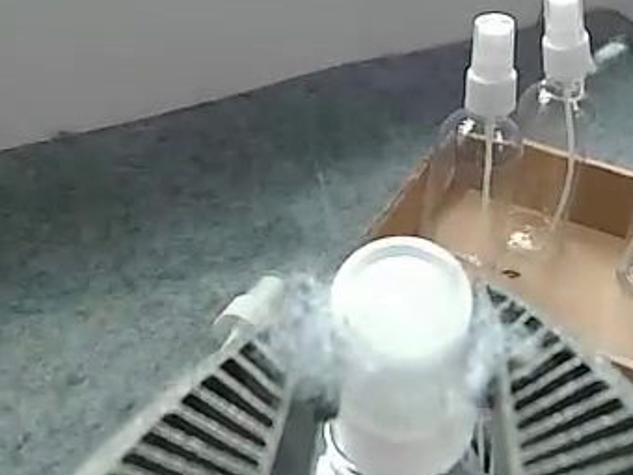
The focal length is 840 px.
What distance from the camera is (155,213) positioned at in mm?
480

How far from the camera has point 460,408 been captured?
11.6 centimetres

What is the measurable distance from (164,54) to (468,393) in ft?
1.492

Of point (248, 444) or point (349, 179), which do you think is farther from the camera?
point (349, 179)

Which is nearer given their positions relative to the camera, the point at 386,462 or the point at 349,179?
the point at 386,462

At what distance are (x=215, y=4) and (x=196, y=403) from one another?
1.500ft

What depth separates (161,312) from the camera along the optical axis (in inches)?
16.35

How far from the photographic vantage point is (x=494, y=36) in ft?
1.128

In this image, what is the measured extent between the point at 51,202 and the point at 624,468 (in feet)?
1.432

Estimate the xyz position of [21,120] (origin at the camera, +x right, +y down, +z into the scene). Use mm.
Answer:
(-170, -69, 505)

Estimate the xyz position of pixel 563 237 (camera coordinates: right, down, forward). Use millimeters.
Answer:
(139, 0, 464)

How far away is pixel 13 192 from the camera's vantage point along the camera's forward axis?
1.614 feet

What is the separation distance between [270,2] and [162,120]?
105 millimetres

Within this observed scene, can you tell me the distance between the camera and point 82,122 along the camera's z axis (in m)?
0.527

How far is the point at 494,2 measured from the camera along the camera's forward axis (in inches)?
26.26

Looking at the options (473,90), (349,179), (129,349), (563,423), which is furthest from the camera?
(349,179)

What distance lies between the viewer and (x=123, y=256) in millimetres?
450

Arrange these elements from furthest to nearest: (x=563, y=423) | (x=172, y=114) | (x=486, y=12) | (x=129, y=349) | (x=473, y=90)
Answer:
(x=486, y=12) → (x=172, y=114) → (x=129, y=349) → (x=473, y=90) → (x=563, y=423)

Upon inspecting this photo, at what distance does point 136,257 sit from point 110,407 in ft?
0.326

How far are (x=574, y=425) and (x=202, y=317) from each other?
327 mm

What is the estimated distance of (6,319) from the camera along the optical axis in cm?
41.1

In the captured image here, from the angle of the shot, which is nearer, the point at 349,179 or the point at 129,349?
the point at 129,349

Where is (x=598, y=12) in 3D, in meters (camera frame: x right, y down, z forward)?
(0.259, -0.207, 0.742)
